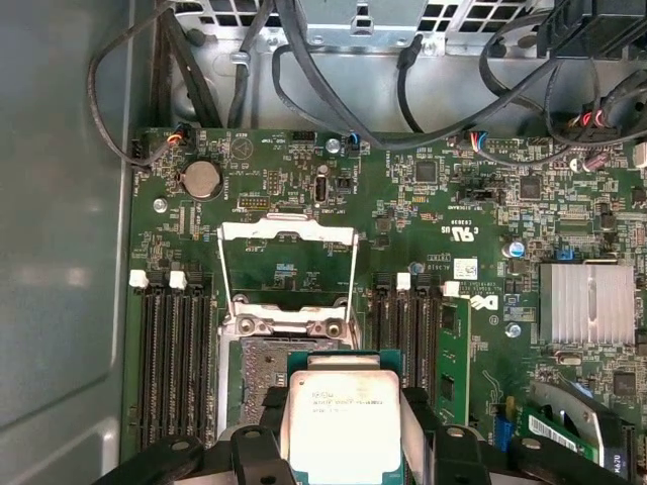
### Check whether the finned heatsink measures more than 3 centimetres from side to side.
yes

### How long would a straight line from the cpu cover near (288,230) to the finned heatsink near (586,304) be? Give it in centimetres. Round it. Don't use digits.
sixteen centimetres

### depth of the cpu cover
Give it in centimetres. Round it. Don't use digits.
twenty-two centimetres

